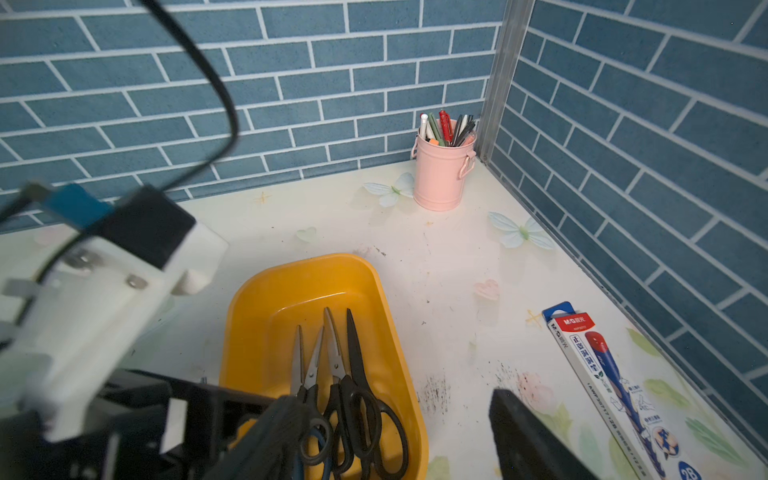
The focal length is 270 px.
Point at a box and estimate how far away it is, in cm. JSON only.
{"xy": [646, 441], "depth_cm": 26.0}
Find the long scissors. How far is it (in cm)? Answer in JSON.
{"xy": [358, 434], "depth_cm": 25.6}
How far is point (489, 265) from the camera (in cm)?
41.6
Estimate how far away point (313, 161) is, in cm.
57.5
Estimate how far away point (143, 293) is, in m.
0.104
